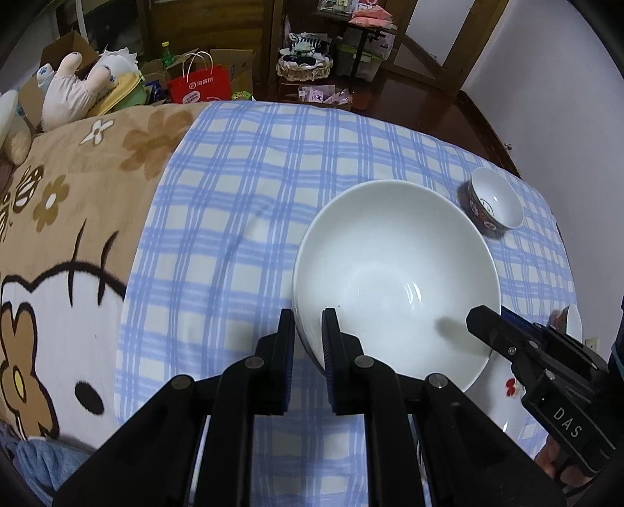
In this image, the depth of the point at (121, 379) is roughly 16.8 cm.
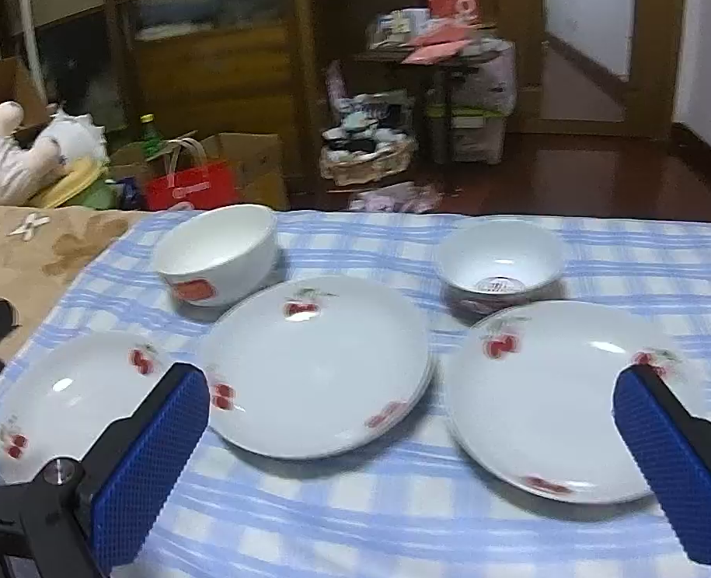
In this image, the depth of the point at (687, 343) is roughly 33.2 cm.
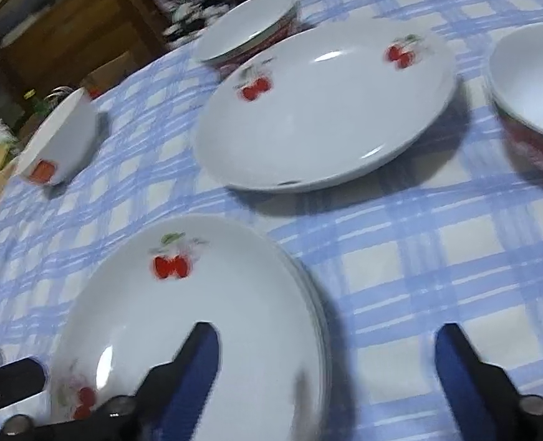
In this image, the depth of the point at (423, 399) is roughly 13.8 cm.
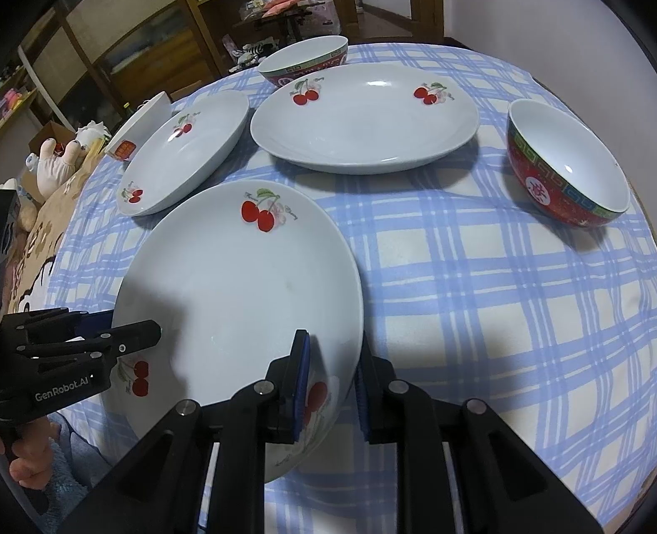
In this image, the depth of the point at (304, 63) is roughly 20.4 cm.
